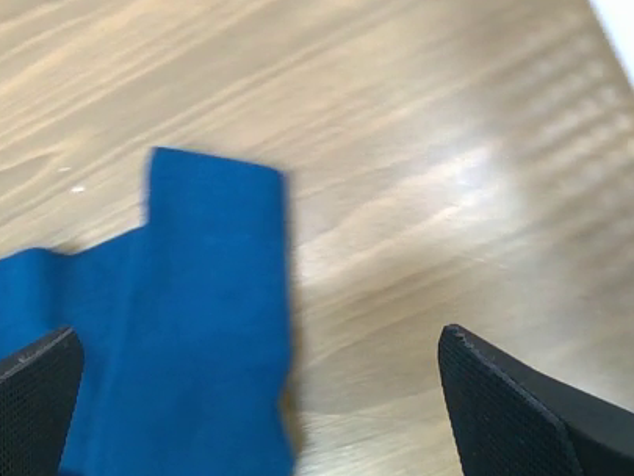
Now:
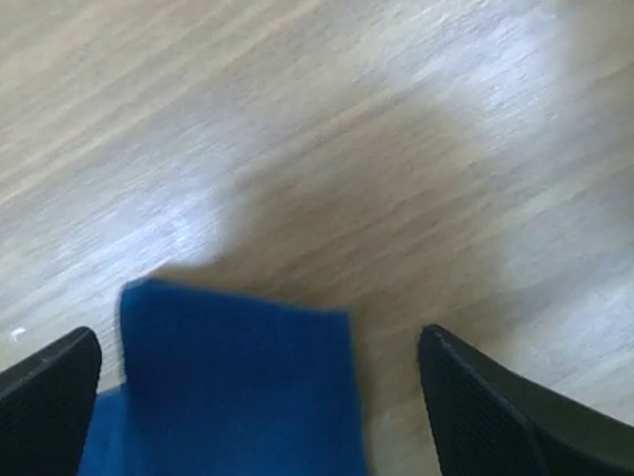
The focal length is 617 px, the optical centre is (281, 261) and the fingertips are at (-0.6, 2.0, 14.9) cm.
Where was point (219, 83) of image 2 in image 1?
[220, 38]
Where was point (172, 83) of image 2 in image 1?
[194, 37]
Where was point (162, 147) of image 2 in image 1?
[183, 75]
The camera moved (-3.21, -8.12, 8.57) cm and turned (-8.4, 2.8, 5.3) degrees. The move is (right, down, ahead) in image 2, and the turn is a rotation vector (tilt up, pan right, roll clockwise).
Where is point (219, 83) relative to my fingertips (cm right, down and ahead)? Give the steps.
Same point in image 1: (220, 38)
Lens distortion: small
Without the rotation = (220, 38) rotated by (8.4, -2.8, -5.3) degrees = (158, -64)
Disparity in y = -64 − 83 = -147 px
Pixels from centre = -64 − 261 = -325 px
Depth = (focal length × move down − pixels from centre × move ahead) ÷ disparity = (617 × (-8.12) − (-325) × 8.57) ÷ (-147) = (-5010.04 − (-2785.25)) ÷ (-147) = -2224.79 ÷ (-147) = 15.1 cm
Right of the camera = (x − centre x) × depth ÷ focal length = (219 − 281) × 15.1 ÷ 617 = -1.5 cm
Down from the camera = (y − centre y) × depth ÷ focal length = (83 − 261) × 15.1 ÷ 617 = -4.4 cm
Offset = (right, down, depth) − fingertips = (-1.5, -4.4, 15.1) − (-0.6, 2.0, 14.9) = (-0.9, -6.4, 0.2) cm
Between the fingers? no
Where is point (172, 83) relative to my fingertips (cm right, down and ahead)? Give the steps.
Same point in image 1: (194, 37)
Lens distortion: small
Without the rotation = (194, 37) rotated by (8.4, -2.8, -5.3) degrees = (130, -63)
Disparity in y = -63 − 83 = -146 px
Pixels from centre = -63 − 261 = -324 px
Depth = (focal length × move down − pixels from centre × move ahead) ÷ disparity = (617 × (-8.12) − (-324) × 8.57) ÷ (-146) = (-5010.04 − (-2776.68)) ÷ (-146) = -2233.36 ÷ (-146) = 15.3 cm
Right of the camera = (x − centre x) × depth ÷ focal length = (172 − 281) × 15.3 ÷ 617 = -2.7 cm
Down from the camera = (y − centre y) × depth ÷ focal length = (83 − 261) × 15.3 ÷ 617 = -4.4 cm
Offset = (right, down, depth) − fingertips = (-2.7, -4.4, 15.3) − (-0.6, 2.0, 14.9) = (-2.1, -6.4, 0.4) cm
Between the fingers? no
